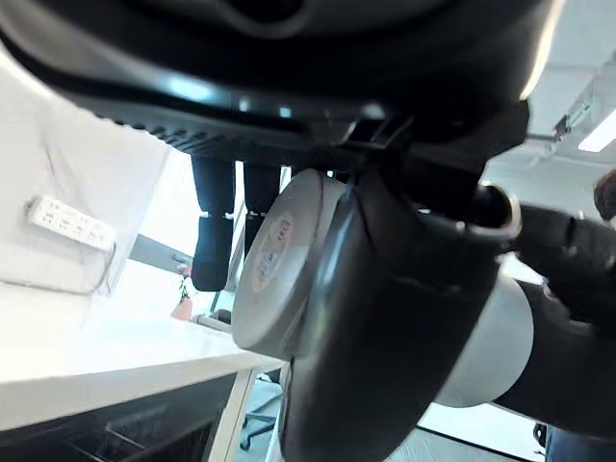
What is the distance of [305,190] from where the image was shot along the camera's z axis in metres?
0.10

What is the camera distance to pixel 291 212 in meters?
0.10

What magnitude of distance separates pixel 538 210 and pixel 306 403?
10.6 centimetres

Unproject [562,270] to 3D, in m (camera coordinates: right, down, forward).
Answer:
(0.091, 0.012, 0.111)

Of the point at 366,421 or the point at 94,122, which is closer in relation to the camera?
the point at 366,421

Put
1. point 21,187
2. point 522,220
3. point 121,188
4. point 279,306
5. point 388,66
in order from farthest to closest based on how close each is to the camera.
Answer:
point 121,188 → point 21,187 → point 522,220 → point 279,306 → point 388,66

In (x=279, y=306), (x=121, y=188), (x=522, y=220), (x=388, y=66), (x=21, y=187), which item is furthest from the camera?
(x=121, y=188)

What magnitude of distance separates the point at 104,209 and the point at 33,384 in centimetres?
74.1

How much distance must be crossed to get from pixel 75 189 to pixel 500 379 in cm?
95.6

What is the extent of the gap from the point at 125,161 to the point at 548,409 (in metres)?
1.06

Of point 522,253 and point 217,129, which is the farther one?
point 522,253

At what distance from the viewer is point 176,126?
61mm

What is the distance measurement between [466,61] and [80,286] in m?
1.04

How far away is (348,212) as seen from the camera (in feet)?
0.20

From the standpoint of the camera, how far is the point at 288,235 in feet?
0.30

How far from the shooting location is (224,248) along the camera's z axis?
15.0 cm

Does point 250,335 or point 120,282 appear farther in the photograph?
point 120,282

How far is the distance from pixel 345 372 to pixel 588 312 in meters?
0.11

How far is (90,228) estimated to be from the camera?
78.4 centimetres

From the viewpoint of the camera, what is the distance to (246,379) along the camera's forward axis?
0.73m

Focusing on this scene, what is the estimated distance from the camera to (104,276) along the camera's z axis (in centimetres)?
89.0

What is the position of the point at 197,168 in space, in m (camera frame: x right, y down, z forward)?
(-0.050, -0.029, 0.121)

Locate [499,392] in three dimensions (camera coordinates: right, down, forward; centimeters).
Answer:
(6.7, 5.7, 11.1)
